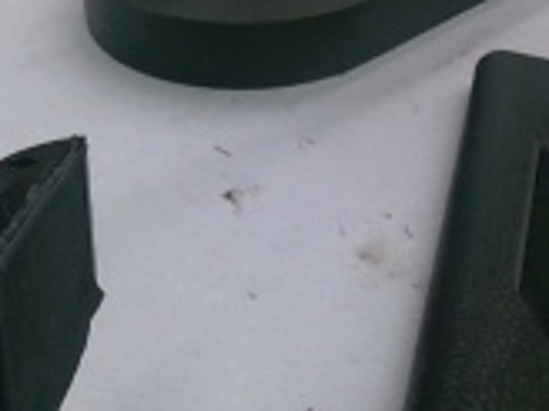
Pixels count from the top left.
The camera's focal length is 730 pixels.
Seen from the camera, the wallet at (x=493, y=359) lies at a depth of 0.179 meters.
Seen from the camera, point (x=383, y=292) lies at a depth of 0.214 meters.
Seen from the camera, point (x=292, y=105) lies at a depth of 0.285 meters.
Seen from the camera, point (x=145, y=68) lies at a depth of 0.297 meters.
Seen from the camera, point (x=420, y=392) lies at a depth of 0.176 meters.
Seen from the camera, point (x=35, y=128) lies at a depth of 0.273 meters.
